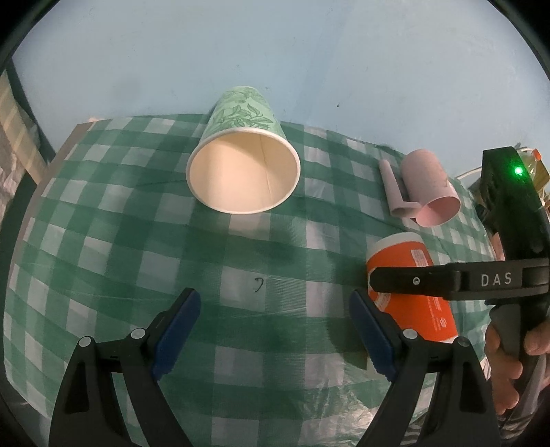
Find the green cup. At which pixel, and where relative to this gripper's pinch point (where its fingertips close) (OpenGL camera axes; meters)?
[244, 169], offset (-0.029, 0.097, -0.070)

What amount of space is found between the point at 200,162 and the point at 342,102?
0.222 meters

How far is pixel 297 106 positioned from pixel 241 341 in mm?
284

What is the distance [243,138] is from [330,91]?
0.453 feet

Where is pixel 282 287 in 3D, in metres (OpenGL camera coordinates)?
(0.008, -0.045, -0.167)

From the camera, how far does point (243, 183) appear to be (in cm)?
19.4

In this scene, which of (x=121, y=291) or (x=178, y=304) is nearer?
(x=178, y=304)

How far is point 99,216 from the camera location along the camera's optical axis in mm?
153

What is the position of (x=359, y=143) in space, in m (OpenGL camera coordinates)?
(0.138, 0.141, -0.298)

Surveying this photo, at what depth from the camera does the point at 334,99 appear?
0.242 metres

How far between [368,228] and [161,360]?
0.224 m

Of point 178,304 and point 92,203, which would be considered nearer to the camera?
point 178,304

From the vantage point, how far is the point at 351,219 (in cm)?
21.9

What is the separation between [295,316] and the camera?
15.9 cm

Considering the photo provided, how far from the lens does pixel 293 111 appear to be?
10.29 inches

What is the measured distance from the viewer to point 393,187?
24.3 cm

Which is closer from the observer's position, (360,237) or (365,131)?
(360,237)

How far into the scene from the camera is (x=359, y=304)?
0.328 feet
